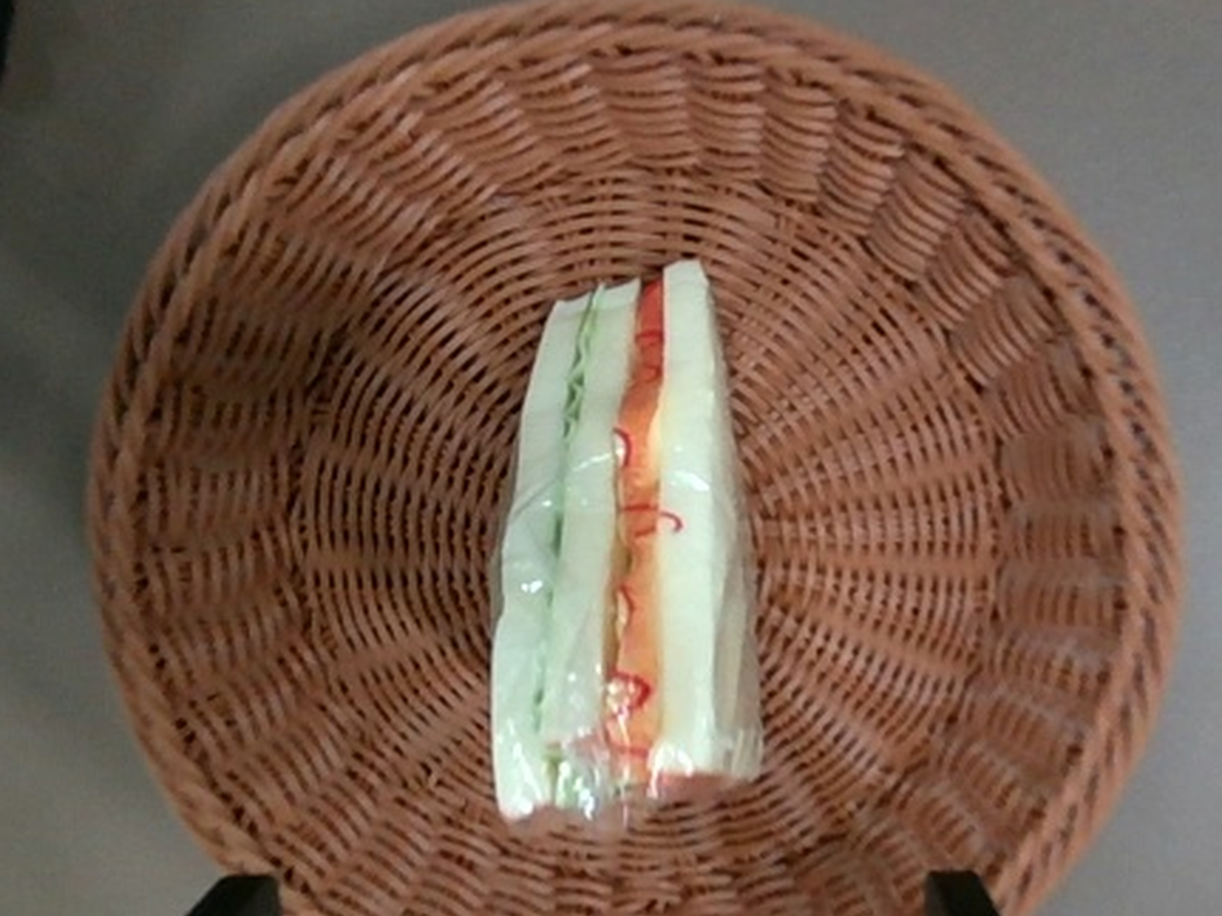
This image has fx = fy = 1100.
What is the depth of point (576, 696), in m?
0.230
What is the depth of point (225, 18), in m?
0.327
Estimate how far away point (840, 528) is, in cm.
32.4
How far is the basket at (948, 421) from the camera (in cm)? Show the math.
Real size ≈ 29.0 cm
Edges: (92, 530), (1178, 530)
Apparent size = 1178 - 92 = 1086 px
Distance from the camera = focal length * real size / apparent size = 1100 * 29.0 / 1086 = 29.4 cm
